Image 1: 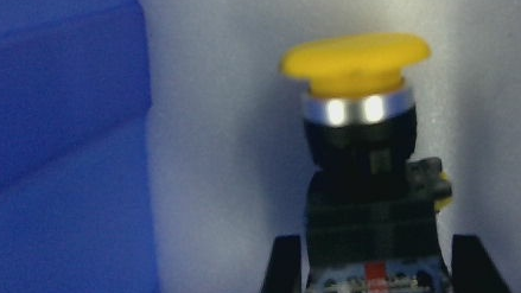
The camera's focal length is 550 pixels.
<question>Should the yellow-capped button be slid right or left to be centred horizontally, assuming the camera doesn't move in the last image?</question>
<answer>Left</answer>
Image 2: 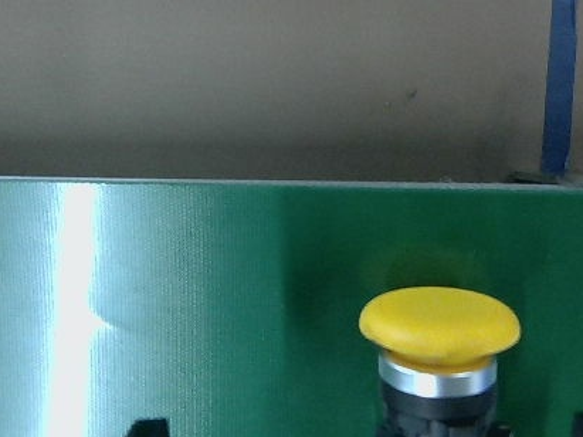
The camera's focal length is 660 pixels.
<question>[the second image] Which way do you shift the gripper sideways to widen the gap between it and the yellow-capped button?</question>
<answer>Left</answer>
